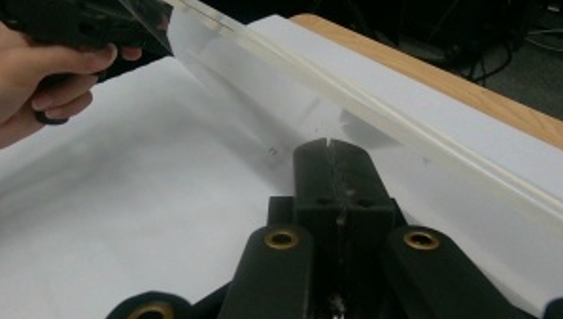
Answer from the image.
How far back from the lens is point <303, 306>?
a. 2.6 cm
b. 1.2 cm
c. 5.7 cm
c. 5.7 cm
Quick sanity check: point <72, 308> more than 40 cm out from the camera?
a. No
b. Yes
a. No
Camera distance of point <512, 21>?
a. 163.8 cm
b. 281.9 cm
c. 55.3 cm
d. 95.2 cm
a. 163.8 cm
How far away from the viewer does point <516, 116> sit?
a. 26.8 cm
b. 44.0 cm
b. 44.0 cm
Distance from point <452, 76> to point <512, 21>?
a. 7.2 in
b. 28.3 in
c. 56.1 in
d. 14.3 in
c. 56.1 in
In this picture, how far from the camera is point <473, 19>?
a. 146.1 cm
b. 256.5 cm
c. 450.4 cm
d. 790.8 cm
a. 146.1 cm
